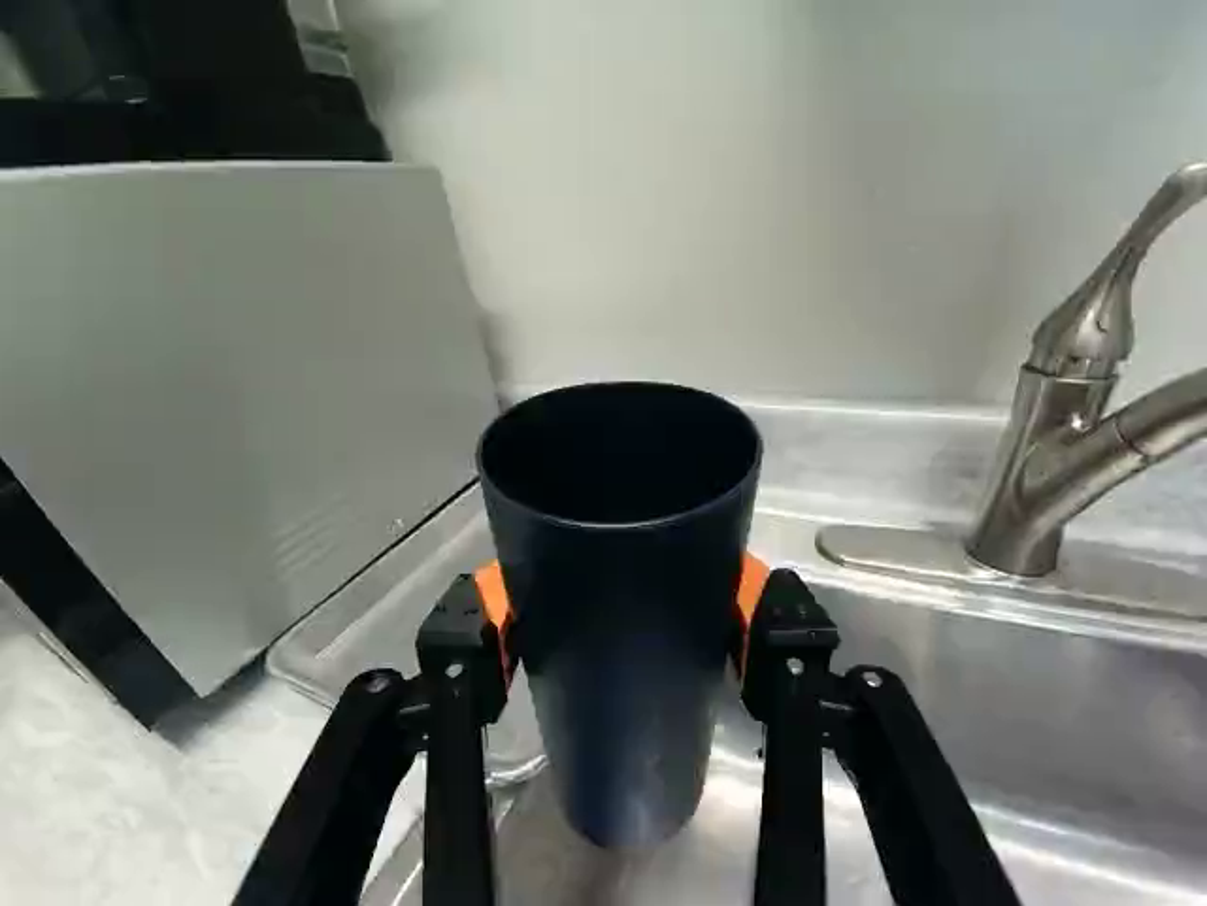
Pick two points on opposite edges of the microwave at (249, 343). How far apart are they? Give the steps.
Real span ≈ 32.1 cm
Edges: (249, 163), (249, 659)
Span in the image = 659 - 163 = 496 px
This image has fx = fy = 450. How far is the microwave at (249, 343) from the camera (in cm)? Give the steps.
Distance = focal length * real span / span in the image = 450 * 32.1 / 496 = 29.1 cm
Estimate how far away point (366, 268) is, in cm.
35.0
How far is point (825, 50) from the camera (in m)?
0.318
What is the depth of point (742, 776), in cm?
41.0
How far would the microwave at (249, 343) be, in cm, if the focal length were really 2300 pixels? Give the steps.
Distance = focal length * real span / span in the image = 2300 * 32.1 / 496 = 148.9 cm
